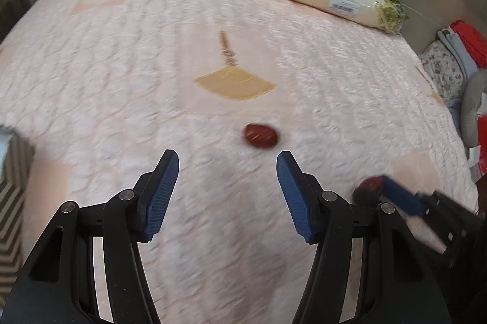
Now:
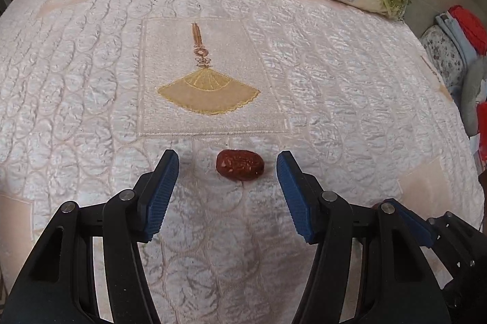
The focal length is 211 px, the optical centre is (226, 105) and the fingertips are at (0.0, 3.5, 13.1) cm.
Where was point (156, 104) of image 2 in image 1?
[194, 90]
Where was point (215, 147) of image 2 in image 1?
[242, 123]
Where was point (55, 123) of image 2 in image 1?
[102, 101]
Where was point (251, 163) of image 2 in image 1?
[270, 133]
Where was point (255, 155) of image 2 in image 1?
[273, 129]
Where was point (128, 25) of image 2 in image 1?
[165, 28]
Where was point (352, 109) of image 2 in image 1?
[348, 104]
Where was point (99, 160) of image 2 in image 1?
[145, 130]
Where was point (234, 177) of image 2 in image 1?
[256, 143]
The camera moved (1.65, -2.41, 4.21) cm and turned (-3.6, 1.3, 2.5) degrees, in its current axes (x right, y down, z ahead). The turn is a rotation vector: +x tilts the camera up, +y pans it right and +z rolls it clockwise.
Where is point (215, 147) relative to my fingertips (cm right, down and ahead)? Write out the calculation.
In image 1: (242, 123)
Lens distortion: small
Without the rotation = (242, 123) rotated by (3.6, -1.3, -2.5) degrees = (238, 109)
Parallax in y = 109 - 147 = -38 px
Pixels from centre = 109 - 105 = 4 px
Depth = (focal length * move down - pixels from centre * move ahead) / parallax = (211 * (-2.41) - 4 * 4.21) / (-38) = (-508.51 - 16.84) / (-38) = -525.35 / (-38) = 13.8 cm
Right of the camera = (x - centre x) * depth / focal length = (215 - 226) * 13.8 / 211 = -0.7 cm
Down from the camera = (y - centre y) * depth / focal length = (147 - 105) * 13.8 / 211 = 2.7 cm
Offset = (right, down, depth) - fingertips = (-0.7, 2.7, 13.8) - (0.0, 3.5, 13.1) = (-0.7, -0.8, 0.7) cm
Would closing now pinch that exact spot? maybe
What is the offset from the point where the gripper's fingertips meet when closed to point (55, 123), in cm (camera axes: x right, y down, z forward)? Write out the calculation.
In image 1: (102, 101)
Lens distortion: too large to triangulate
Depth by eye ≈ 12.7 cm
Right of the camera ≈ -13.7 cm
Down from the camera ≈ 1.5 cm
Offset = (right, down, depth) - fingertips = (-13.7, 1.5, 12.7) - (0.0, 3.5, 13.1) = (-13.7, -2.0, -0.4) cm
Would closing now pinch that exact spot? no
